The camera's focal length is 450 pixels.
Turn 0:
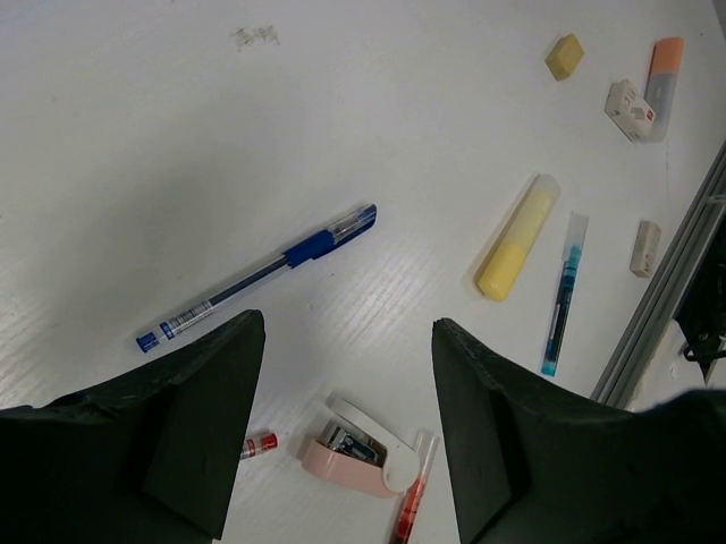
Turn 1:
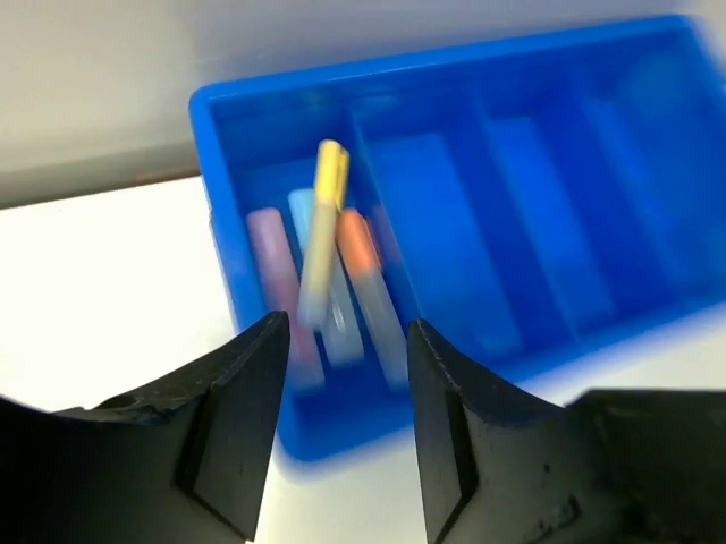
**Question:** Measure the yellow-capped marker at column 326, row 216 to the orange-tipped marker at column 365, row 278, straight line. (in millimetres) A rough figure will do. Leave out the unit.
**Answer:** 44

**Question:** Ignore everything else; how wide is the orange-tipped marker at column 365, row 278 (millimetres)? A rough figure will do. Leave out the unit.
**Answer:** 18

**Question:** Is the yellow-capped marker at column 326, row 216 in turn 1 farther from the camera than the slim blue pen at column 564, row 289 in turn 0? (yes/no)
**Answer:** no

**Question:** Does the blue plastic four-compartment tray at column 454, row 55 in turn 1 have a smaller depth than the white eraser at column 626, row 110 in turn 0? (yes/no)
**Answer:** yes

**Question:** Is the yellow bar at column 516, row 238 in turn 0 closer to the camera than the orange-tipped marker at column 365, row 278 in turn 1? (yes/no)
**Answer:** no

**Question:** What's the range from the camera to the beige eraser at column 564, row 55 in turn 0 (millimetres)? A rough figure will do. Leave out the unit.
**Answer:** 364

